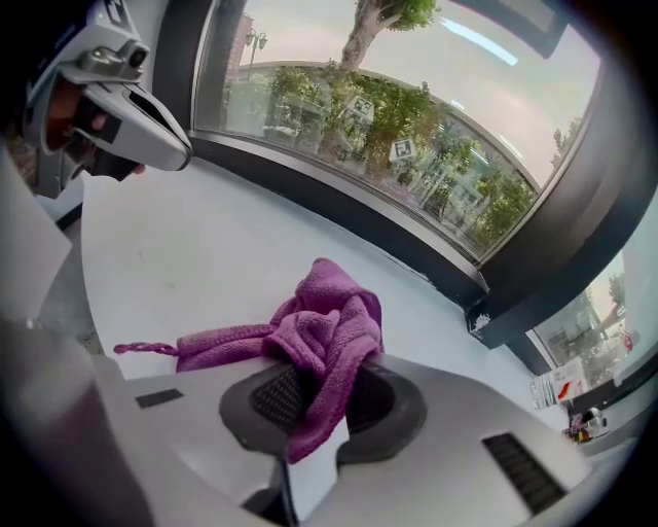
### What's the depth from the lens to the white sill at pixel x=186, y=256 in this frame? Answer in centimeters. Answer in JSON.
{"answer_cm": 13.1}

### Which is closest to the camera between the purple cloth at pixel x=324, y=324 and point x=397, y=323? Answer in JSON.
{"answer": "purple cloth at pixel x=324, y=324"}

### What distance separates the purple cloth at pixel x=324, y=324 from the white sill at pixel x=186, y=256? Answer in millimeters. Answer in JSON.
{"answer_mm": 160}

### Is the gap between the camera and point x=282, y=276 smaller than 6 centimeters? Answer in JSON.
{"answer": false}

